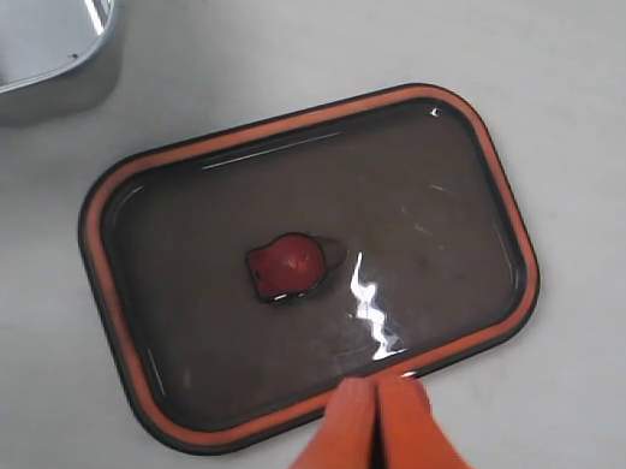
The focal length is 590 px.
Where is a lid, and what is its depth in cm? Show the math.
Pixel: (215, 265)
Endpoints: (105, 329), (512, 193)
Apparent size = sqrt((512 - 105)**2 + (329 - 193)**2) = 429 px
Actual size ~ 22.4 cm
Distance = focal length * actual size / apparent size = 590 * 22.4 / 429 = 30.8 cm
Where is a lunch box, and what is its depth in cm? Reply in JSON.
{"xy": [54, 54], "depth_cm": 30.4}
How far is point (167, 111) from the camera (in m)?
0.313
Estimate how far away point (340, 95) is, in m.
0.334
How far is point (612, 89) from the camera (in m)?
0.372
